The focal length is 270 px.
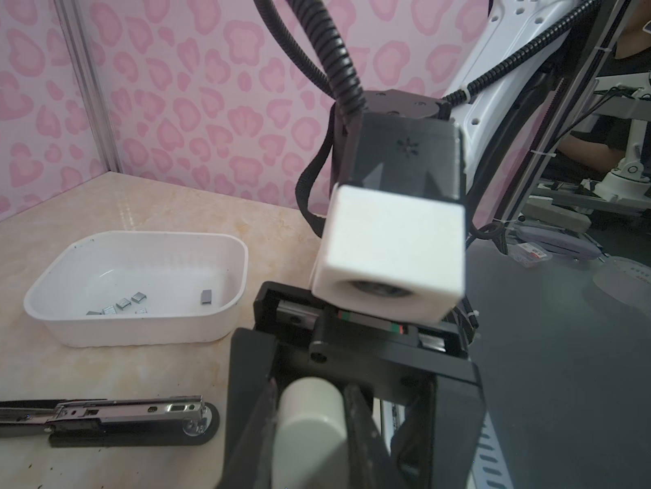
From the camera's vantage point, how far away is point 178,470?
25.0 cm

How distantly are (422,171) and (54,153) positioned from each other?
837mm

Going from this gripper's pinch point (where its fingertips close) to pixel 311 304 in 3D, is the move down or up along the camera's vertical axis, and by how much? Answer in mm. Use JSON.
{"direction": "up", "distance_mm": 23}

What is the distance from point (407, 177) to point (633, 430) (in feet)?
1.712

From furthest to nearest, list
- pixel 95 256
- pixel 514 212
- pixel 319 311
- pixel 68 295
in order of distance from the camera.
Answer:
pixel 514 212 → pixel 95 256 → pixel 68 295 → pixel 319 311

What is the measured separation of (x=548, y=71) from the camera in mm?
241

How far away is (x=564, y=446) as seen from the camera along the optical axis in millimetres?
331

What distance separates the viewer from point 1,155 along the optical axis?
48.5 cm

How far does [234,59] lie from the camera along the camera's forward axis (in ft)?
1.923

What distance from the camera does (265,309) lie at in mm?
137

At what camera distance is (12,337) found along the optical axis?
31.6 centimetres

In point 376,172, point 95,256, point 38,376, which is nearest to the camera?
point 376,172

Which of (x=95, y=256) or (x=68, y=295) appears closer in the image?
(x=68, y=295)

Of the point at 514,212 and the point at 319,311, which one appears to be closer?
the point at 319,311

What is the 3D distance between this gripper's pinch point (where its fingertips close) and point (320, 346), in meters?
0.025

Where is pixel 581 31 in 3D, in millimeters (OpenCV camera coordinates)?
(210, -164, 238)

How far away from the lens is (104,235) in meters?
0.392

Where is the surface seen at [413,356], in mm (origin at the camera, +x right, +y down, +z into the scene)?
(36, 44, 117)

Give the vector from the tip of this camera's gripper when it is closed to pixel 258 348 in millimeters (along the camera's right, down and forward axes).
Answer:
(-22, -10, 20)

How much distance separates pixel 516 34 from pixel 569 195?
39.34 inches

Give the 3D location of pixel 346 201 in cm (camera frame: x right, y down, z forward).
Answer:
(0.5, -0.9, 6.2)

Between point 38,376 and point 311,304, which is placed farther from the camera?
point 38,376

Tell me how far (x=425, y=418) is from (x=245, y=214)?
577 mm

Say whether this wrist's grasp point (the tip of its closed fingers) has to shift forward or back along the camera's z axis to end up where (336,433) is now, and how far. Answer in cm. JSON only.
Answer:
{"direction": "back", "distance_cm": 2.1}

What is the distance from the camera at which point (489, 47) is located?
0.247 m

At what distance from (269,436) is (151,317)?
11.46 inches

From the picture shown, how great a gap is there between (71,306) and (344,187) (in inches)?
18.39
